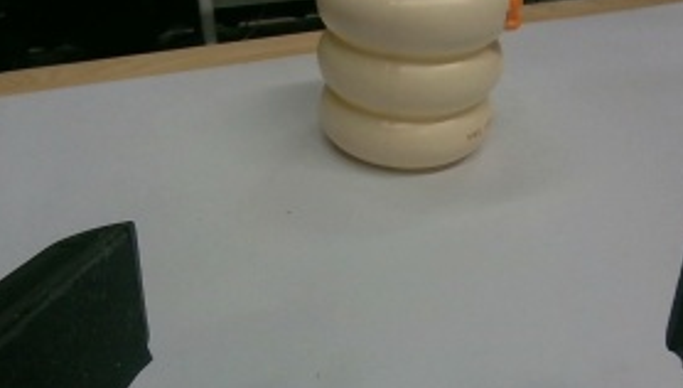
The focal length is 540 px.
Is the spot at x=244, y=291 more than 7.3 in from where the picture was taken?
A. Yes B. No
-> A
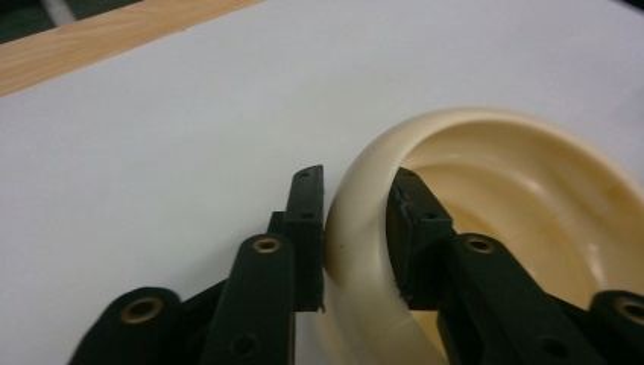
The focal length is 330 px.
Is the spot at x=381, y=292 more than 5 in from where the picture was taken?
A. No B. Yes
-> A
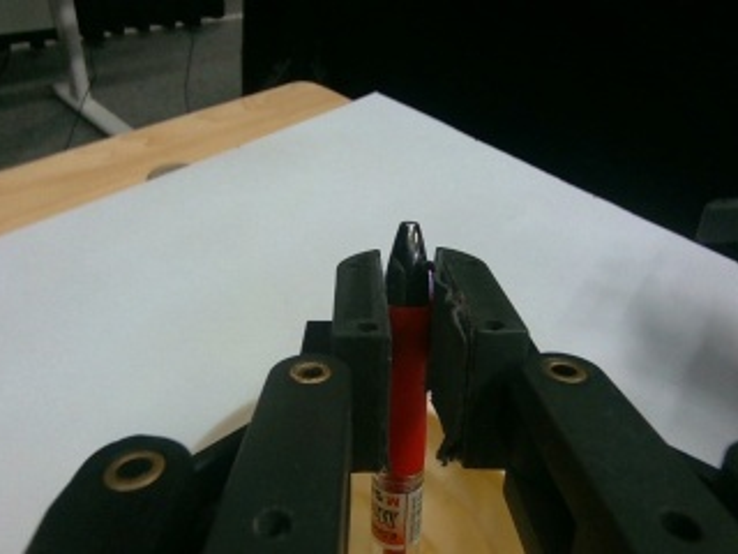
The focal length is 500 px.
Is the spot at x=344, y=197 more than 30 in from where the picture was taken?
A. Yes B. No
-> B
